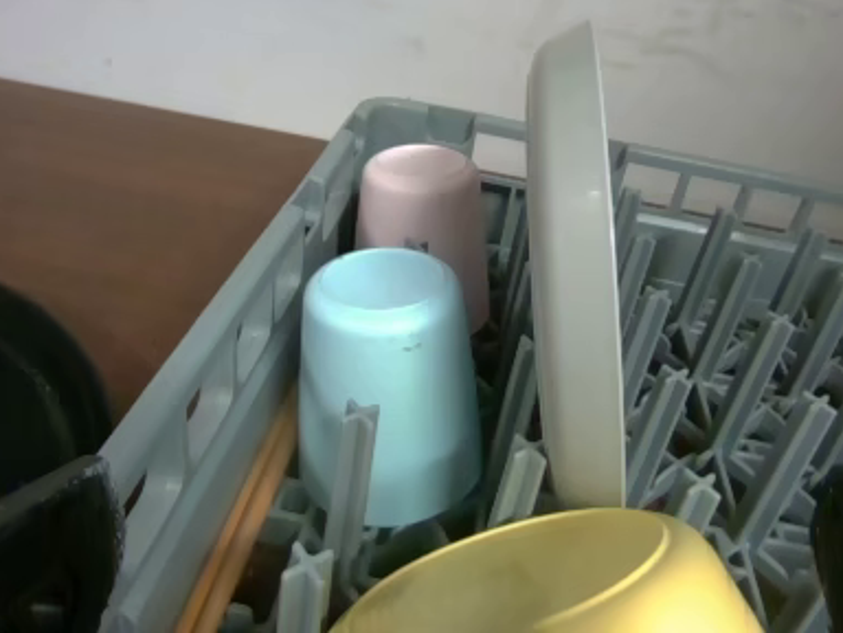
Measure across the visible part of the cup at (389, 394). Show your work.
Actual size ≈ 10.1 cm
Endpoints: (389, 249), (389, 526)
Size in the image = 526 − 249 = 277 px
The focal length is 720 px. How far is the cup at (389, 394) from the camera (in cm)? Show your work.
Depth = focal length × actual size ÷ size in the image = 720 × 10.1 ÷ 277 = 26.3 cm
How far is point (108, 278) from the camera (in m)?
0.408
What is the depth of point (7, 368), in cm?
32.5
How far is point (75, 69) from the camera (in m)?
0.625
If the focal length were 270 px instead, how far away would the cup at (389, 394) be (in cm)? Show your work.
Depth = focal length × actual size ÷ size in the image = 270 × 10.1 ÷ 277 = 9.8 cm
